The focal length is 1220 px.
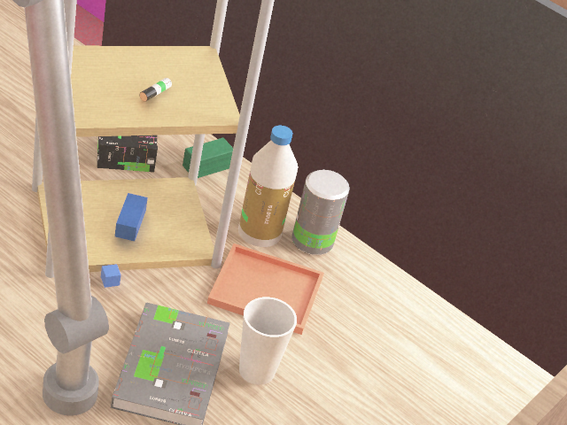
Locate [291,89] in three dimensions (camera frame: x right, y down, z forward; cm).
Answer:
(1.6, -22.9, 226.5)

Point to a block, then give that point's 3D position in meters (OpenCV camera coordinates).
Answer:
[111, 275], at (-0.243, 0.089, 1.713)

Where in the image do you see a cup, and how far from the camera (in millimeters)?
[261, 346], 1579 millimeters

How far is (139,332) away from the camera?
164.3 cm

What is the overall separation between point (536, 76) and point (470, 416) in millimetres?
559

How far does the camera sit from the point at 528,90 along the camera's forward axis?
6.286ft

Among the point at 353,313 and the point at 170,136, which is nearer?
the point at 353,313

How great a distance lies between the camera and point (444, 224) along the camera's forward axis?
215.6 centimetres

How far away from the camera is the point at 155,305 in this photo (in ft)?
5.527

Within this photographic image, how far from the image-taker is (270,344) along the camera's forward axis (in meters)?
1.575

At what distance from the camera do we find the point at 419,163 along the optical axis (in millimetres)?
2133

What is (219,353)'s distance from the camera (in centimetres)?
164.1

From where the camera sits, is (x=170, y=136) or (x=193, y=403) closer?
(x=193, y=403)

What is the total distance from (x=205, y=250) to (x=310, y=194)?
0.177 meters

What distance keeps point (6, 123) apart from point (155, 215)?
1.034 ft

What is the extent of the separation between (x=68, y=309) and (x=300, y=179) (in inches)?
38.17

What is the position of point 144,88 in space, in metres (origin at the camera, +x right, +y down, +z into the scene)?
(-0.188, -0.167, 1.645)

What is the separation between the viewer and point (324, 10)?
212.6 centimetres

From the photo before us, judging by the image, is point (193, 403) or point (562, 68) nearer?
point (193, 403)
